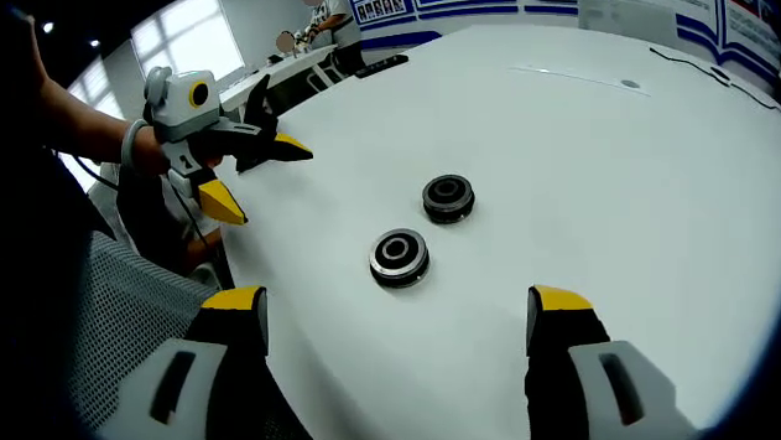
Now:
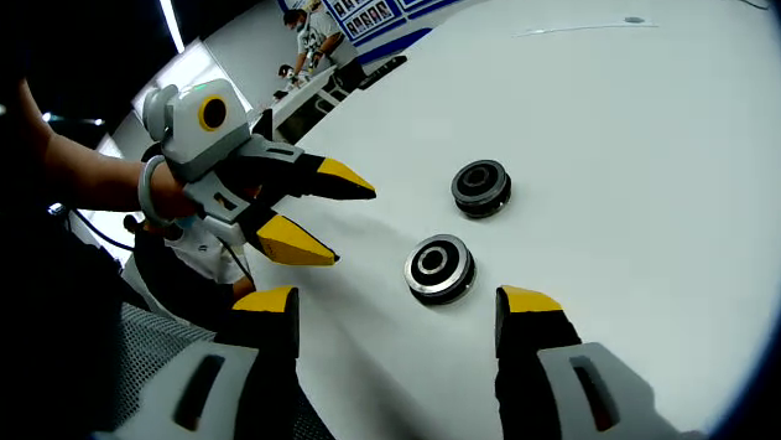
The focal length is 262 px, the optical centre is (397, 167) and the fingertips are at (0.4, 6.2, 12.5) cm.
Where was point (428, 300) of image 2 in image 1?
[385, 281]
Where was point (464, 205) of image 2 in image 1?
[430, 209]
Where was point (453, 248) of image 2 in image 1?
[414, 242]
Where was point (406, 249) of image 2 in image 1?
[373, 235]
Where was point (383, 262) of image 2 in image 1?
[349, 240]
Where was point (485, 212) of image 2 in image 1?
[447, 219]
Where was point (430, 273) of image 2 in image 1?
[391, 258]
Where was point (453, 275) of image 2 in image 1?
[410, 264]
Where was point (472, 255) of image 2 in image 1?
[428, 252]
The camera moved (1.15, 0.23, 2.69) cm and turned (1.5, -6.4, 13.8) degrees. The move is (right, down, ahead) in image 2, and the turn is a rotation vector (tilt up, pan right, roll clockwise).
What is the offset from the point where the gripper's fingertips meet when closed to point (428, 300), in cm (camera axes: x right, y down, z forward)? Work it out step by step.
In image 1: (385, 281)
Lens distortion: too large to triangulate
Depth by eye ≈ 13.8 cm
Right of the camera ≈ 1.8 cm
Down from the camera ≈ 7.8 cm
Offset = (right, down, depth) − fingertips = (1.8, 7.8, 13.8) − (0.4, 6.2, 12.5) = (1.4, 1.6, 1.3) cm
If I closed now, would that point be between the fingertips? maybe
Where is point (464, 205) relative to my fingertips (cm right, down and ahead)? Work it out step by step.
In image 1: (430, 209)
Lens distortion: small
Without the rotation = (430, 209) rotated by (-1.5, 6.4, -13.8) degrees = (470, 204)
Parallax in x = 470 − 464 = 6 px, too small to triangulate
Depth by eye ≈ 17.2 cm
Right of the camera ≈ 4.6 cm
Down from the camera ≈ 2.6 cm
Offset = (right, down, depth) − fingertips = (4.6, 2.6, 17.2) − (0.4, 6.2, 12.5) = (4.2, -3.6, 4.7) cm
If I closed now, would that point be between the fingertips? no
